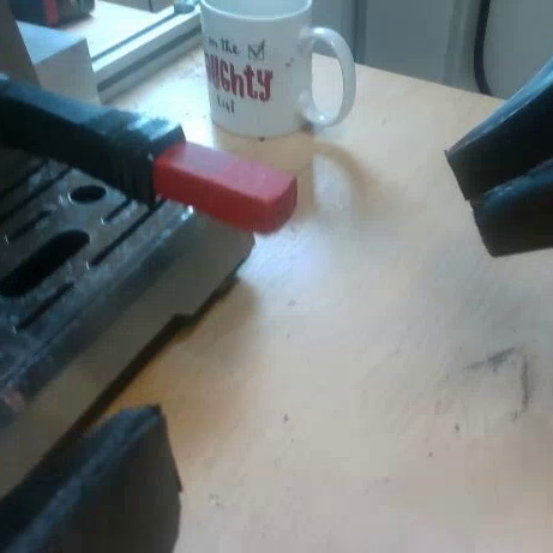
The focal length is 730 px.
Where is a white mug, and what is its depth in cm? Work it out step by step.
Position in the image: (259, 52)
Edges: (205, 63), (348, 47)
Apparent size = √((348 − 205)² + (63 − 47)²) = 144 px
Real size ≈ 10.9 cm
Distance = focal length × real size / apparent size = 730 × 10.9 / 144 = 55.3 cm
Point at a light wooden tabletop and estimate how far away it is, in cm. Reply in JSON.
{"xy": [406, 337], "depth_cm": 41.0}
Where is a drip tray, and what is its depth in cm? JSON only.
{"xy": [58, 259], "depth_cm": 36.6}
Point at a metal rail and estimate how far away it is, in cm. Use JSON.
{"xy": [148, 37], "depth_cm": 62.9}
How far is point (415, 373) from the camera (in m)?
0.391
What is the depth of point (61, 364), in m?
0.313
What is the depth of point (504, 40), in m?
1.275
